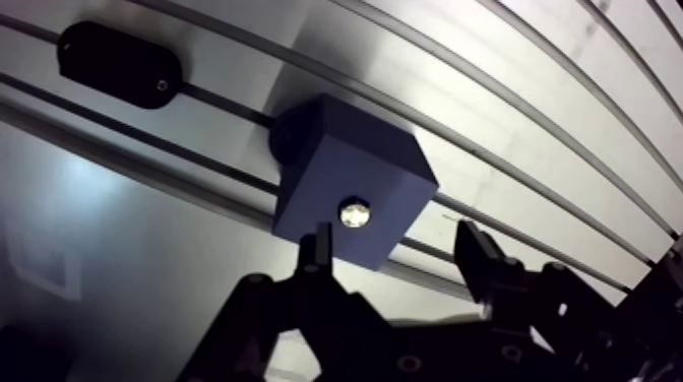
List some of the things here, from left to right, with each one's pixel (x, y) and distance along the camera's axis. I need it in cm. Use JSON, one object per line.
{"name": "black plastic part", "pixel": [134, 70], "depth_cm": 23.2}
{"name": "black plastic part", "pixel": [288, 137], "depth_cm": 26.5}
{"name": "blue box", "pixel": [330, 150], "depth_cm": 20.6}

